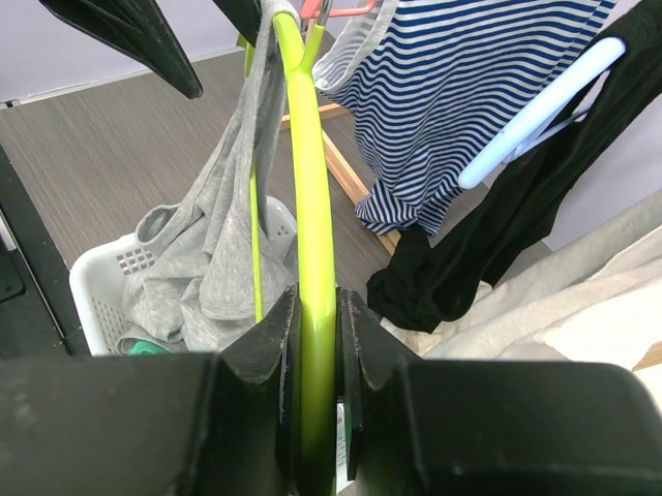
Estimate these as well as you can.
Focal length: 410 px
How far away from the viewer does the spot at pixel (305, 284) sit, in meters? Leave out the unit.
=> 0.123
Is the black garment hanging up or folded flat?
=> The black garment is hanging up, draped over a light blue hanger.
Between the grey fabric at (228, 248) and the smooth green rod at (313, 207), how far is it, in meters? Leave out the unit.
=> 0.196
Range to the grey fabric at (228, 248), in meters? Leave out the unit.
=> 0.312
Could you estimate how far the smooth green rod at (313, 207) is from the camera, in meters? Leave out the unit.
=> 0.131
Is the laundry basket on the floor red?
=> No, the basket is white.
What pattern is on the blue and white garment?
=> Stripes
